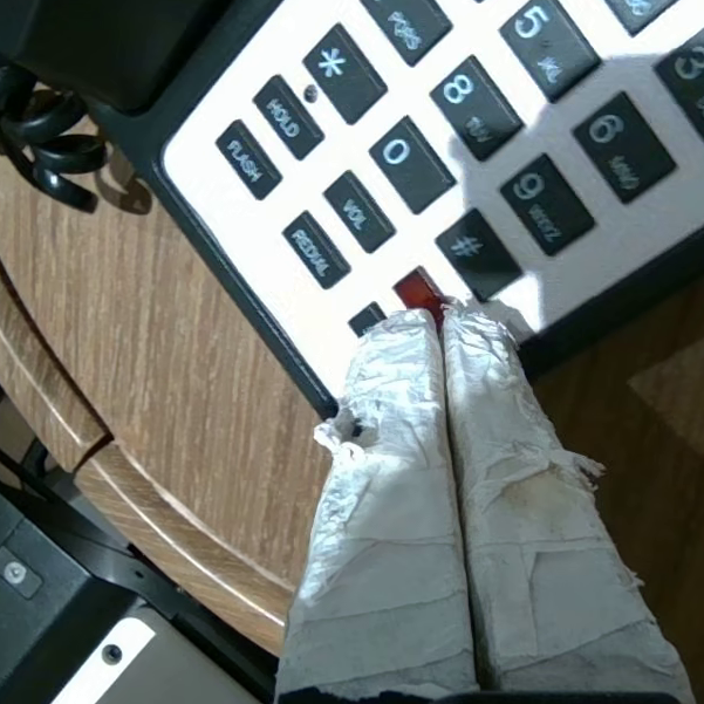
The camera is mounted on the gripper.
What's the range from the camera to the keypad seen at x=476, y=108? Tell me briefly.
The range from the camera to the keypad seen at x=476, y=108 is 12.7 cm.
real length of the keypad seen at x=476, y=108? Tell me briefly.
At its longest, the keypad seen at x=476, y=108 measures roughly 1.5 cm.
